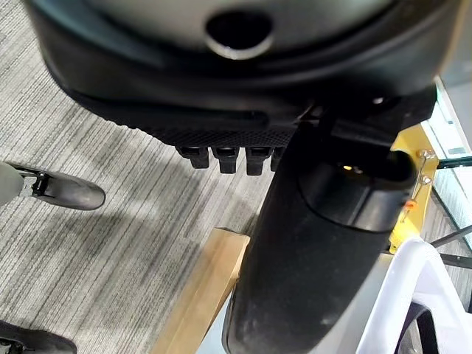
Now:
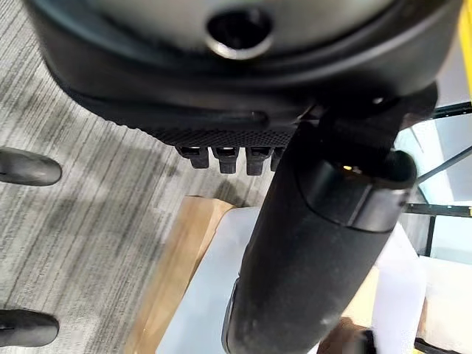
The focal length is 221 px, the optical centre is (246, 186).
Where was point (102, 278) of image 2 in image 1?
[124, 305]
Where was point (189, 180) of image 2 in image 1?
[219, 211]
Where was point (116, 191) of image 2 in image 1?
[151, 219]
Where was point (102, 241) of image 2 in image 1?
[130, 268]
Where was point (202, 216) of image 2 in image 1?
[229, 251]
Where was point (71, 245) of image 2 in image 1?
[101, 269]
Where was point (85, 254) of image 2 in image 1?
[113, 279]
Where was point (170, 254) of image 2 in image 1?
[193, 287]
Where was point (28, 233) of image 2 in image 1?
[64, 254]
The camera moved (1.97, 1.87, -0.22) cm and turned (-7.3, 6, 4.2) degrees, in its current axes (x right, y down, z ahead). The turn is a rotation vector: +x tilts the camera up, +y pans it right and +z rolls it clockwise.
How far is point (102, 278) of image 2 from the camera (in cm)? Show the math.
Match in image 1: (124, 305)
Lens distortion: small
Without the rotation = (124, 305) rotated by (7.3, -6, -4.2) degrees = (109, 286)
Shift in y = 286 - 278 = 8 px, too small to triangulate
Depth: about 50.0 cm
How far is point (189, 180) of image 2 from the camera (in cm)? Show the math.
Match in image 1: (219, 211)
Lens distortion: small
Without the rotation = (219, 211) rotated by (7.3, -6, -4.2) degrees = (196, 186)
Shift in x = 196 - 189 = 7 px, too small to triangulate
Depth: about 60.8 cm
